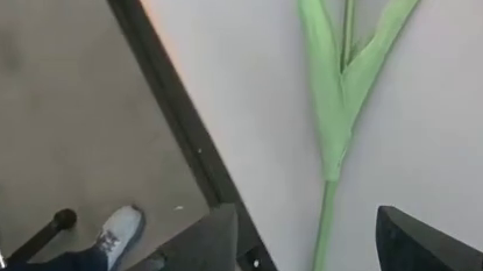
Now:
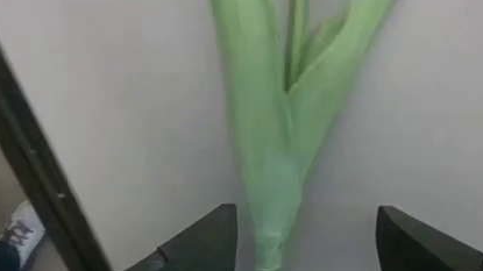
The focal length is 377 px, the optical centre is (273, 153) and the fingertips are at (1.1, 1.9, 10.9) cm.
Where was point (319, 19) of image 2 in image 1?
[362, 33]
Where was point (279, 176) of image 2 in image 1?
[338, 124]
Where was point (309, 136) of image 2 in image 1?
[354, 102]
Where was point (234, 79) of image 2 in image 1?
[314, 63]
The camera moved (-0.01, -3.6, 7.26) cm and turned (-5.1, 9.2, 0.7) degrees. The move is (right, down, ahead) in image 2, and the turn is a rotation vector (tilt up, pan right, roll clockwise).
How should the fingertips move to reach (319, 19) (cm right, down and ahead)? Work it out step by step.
Match in image 1: (362, 33)
Lens distortion: small
Without the rotation = (362, 33) rotated by (5.1, -9.2, -0.7) degrees = (300, -2)
Disparity in y = -2 - 19 = -21 px
Pixels from centre = -2 - 153 = -155 px
Depth = (focal length * move down - pixels from centre * move ahead) / disparity = (377 * (-3.6) - (-155) * 7.26) / (-21) = (-1357.2 - (-1125.3)) / (-21) = -231.9 / (-21) = 11.0 cm
Right of the camera = (x - centre x) * depth / focal length = (319 - 273) * 11.0 / 377 = 1.3 cm
Down from the camera = (y - centre y) * depth / focal length = (19 - 153) * 11.0 / 377 = -3.9 cm
From the fingertips = (right, down, depth) - fingertips = (1.3, -3.9, 11.0) - (1.1, 1.9, 10.9) = (0.2, -5.8, 0.1) cm
Between the fingers? no
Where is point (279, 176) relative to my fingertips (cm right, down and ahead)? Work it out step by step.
Match in image 1: (338, 124)
Lens distortion: small
Without the rotation = (338, 124) rotated by (5.1, -9.2, -0.7) degrees = (277, 90)
Disparity in y = 90 - 176 = -86 px
Pixels from centre = 90 - 153 = -63 px
Depth = (focal length * move down - pixels from centre * move ahead) / disparity = (377 * (-3.6) - (-63) * 7.26) / (-86) = (-1357.2 - (-457.38)) / (-86) = -899.82 / (-86) = 10.5 cm
Right of the camera = (x - centre x) * depth / focal length = (279 - 273) * 10.5 / 377 = 0.2 cm
Down from the camera = (y - centre y) * depth / focal length = (176 - 153) * 10.5 / 377 = 0.6 cm
From the fingertips = (right, down, depth) - fingertips = (0.2, 0.6, 10.5) - (1.1, 1.9, 10.9) = (-0.9, -1.3, -0.4) cm
Between the fingers? maybe
